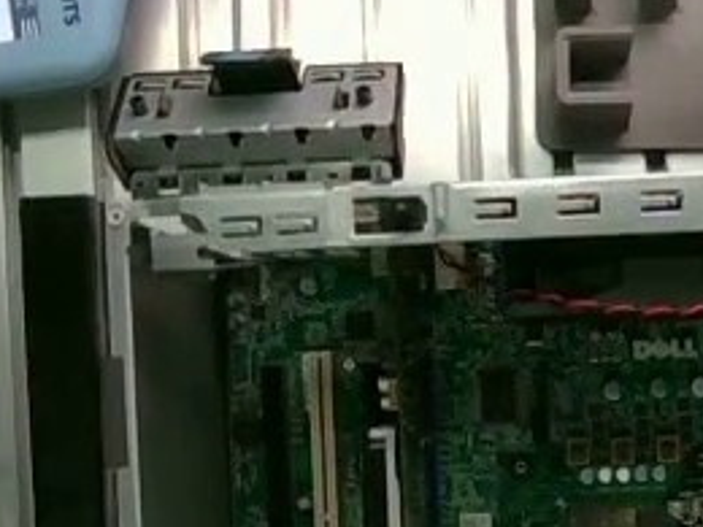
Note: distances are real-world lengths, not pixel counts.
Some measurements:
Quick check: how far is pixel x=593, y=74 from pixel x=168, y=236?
18.8cm

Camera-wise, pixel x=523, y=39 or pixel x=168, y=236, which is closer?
pixel x=168, y=236

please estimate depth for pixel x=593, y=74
43.6cm

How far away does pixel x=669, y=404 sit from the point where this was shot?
41.9cm

